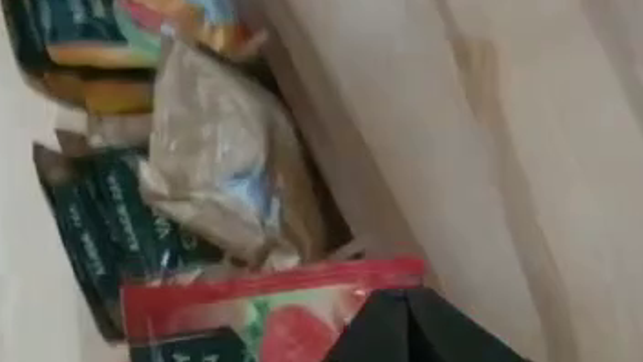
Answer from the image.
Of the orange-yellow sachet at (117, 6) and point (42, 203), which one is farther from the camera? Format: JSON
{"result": "point (42, 203)"}
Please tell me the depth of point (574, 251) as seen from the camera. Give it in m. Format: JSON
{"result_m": 0.181}
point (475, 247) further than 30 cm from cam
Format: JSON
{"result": false}
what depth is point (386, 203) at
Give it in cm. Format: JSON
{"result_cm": 21.0}
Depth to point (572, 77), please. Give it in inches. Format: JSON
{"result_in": 7.6}
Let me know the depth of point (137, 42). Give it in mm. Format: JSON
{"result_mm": 190}
